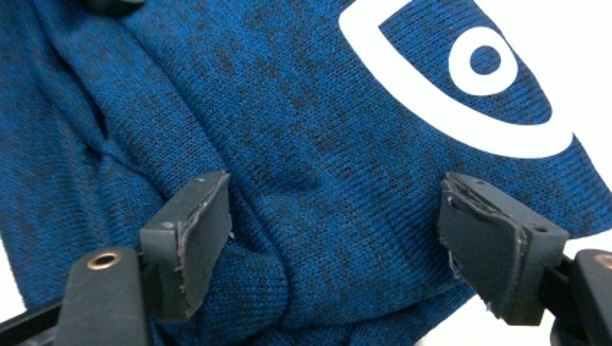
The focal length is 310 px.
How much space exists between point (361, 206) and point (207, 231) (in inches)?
2.43

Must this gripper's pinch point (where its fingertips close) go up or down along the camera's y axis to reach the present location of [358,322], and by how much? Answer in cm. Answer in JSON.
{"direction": "down", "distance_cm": 4.0}

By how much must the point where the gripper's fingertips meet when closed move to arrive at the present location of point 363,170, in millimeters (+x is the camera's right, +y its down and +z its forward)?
(13, -7, 9)

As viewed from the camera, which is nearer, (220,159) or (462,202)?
(462,202)

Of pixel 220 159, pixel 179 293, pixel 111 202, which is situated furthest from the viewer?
pixel 220 159

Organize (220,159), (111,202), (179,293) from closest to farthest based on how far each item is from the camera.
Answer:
(179,293) → (111,202) → (220,159)

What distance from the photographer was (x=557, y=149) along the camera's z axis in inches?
4.44

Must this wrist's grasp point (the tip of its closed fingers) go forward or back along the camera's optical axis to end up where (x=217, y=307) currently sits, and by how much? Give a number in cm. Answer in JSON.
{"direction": "back", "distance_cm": 2.0}

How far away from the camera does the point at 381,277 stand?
112 mm

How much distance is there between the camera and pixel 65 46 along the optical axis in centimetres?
12.9

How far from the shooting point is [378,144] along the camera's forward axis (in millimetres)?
122

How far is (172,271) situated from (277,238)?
5.0 centimetres

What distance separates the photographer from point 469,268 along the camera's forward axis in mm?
79

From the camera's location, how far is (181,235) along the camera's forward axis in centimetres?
6.5

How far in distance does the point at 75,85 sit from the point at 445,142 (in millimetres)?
152

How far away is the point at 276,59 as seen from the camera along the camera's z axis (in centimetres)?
12.7

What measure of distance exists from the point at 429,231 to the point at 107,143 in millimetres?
124

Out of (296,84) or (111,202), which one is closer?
(111,202)

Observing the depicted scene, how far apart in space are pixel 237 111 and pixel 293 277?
2.58 inches

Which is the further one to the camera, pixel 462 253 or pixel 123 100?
pixel 123 100

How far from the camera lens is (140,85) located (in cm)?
12.4

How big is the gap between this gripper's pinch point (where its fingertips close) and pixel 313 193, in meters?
0.010

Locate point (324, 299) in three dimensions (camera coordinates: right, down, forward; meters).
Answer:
(0.006, 0.043, 0.106)

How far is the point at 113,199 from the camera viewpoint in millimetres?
98

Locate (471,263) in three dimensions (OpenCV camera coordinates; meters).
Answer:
(0.042, 0.023, 0.079)

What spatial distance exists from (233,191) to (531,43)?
0.152m

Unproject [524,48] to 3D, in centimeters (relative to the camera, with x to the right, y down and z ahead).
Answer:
(10.2, -5.8, 14.5)
